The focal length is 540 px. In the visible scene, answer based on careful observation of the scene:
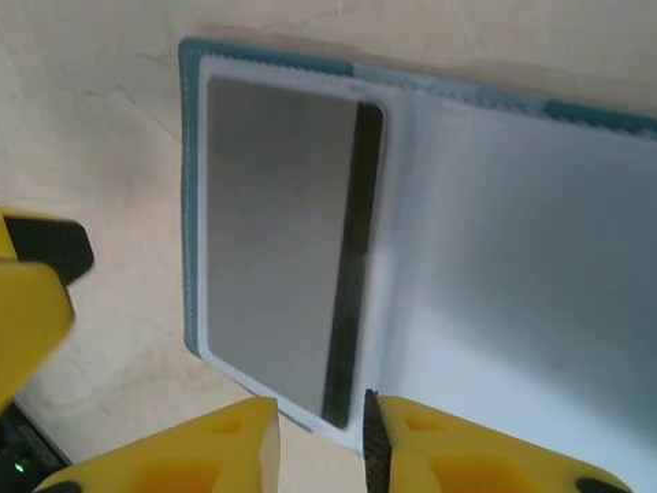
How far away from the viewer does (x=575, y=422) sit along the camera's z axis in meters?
0.101

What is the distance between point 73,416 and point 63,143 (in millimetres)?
164

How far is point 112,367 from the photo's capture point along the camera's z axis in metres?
0.248

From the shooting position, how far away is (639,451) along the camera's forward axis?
0.095 m

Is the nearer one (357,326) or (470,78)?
(470,78)

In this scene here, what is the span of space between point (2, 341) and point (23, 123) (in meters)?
0.179

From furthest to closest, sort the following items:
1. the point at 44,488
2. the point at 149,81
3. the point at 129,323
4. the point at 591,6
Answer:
the point at 129,323, the point at 149,81, the point at 591,6, the point at 44,488

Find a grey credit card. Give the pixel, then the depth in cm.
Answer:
(281,233), 13.6 cm

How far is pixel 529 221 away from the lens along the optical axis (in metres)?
0.096

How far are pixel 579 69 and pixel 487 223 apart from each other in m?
0.031

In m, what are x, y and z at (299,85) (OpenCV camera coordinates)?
(-0.007, -0.037, 0.120)

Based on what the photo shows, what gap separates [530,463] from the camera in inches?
2.67

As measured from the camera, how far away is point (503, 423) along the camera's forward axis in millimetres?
112

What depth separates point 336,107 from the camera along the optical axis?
0.116 m

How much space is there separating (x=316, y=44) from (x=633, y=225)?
7.8 centimetres

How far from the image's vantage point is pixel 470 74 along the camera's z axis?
104 millimetres

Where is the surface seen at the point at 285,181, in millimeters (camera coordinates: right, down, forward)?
(-11, -16, 131)

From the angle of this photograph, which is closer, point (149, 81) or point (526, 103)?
point (526, 103)
